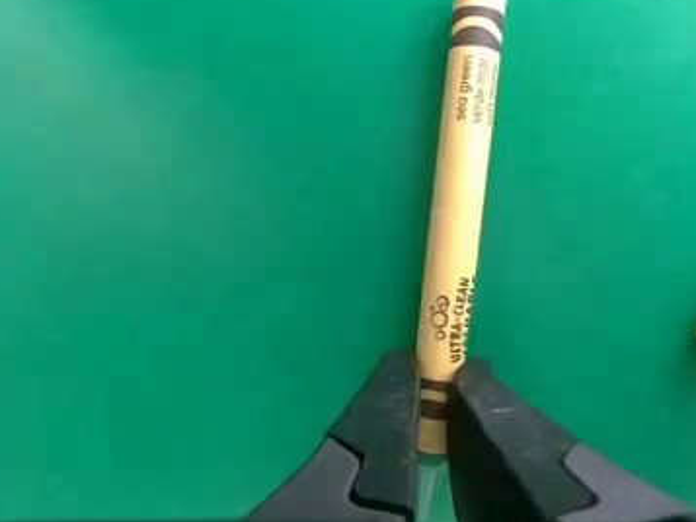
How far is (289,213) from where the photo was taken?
0.117 meters

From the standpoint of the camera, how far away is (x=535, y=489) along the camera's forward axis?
6.3 centimetres

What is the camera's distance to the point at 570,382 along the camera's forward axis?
11.3 cm

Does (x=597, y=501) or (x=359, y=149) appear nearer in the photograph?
(x=597, y=501)

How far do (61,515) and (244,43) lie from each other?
0.303ft

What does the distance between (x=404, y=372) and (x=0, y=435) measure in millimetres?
77

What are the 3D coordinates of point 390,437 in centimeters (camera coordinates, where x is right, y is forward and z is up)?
(0.5, 7.5, -2.1)

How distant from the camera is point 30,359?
118 mm

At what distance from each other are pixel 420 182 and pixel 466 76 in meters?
0.021

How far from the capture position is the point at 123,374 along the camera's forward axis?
0.117 metres

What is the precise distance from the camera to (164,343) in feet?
0.384

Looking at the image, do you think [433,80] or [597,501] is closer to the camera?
[597,501]

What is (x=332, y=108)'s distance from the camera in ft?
0.382

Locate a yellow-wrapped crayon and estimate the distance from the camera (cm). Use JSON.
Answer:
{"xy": [457, 184], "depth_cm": 10.3}

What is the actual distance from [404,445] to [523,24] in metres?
0.081

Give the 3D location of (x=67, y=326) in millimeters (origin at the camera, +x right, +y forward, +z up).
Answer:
(-51, 118, -12)

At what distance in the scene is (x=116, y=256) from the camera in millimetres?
118
